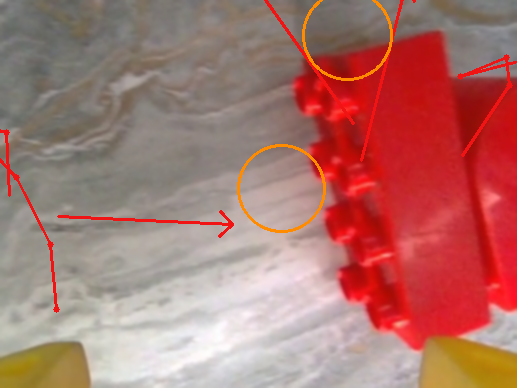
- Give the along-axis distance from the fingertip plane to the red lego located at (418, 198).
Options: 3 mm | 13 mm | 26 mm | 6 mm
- 26 mm
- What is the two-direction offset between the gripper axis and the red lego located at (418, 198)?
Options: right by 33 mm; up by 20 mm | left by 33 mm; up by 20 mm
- right by 33 mm; up by 20 mm
